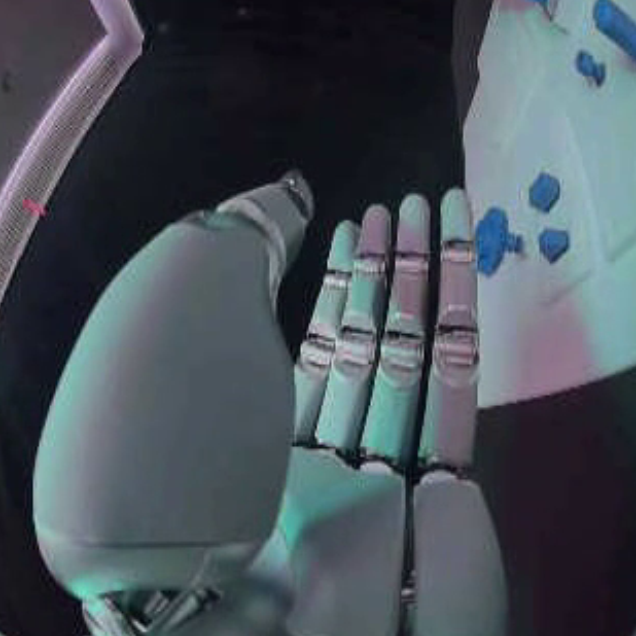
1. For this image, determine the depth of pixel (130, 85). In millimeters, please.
The depth is 1033 mm.
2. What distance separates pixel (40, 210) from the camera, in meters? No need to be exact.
It's roughly 0.84 m from the lens.
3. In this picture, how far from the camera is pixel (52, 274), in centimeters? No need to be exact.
That's 78 cm.
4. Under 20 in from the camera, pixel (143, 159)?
no
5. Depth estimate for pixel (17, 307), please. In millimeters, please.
Estimated at 766 mm.
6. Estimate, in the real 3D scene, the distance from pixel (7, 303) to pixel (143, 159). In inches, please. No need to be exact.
I'd say 36 in.
